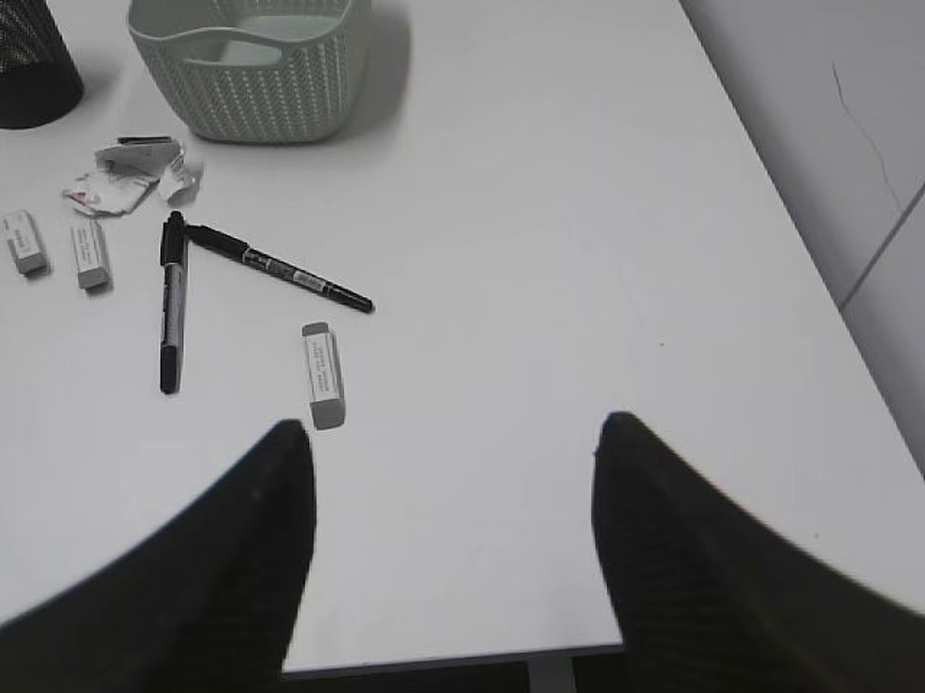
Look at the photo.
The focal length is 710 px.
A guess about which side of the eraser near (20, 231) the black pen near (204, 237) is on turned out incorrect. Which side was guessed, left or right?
Left.

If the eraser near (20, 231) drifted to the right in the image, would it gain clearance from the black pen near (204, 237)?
No.

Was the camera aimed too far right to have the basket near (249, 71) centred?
Yes.

